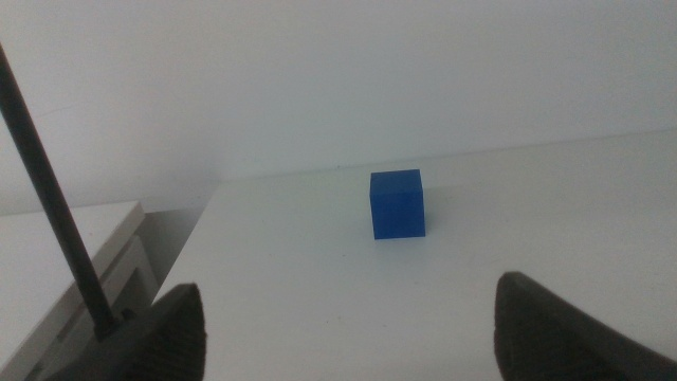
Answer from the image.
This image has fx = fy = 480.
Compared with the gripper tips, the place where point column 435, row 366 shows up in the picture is lower.
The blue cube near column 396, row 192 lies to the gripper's right.
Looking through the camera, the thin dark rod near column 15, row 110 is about 15.2 inches away.
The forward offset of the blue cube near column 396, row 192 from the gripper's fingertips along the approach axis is 12.4 inches.
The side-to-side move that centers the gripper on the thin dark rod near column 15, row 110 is 10.3 inches left.
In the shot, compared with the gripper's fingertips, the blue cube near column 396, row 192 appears higher.
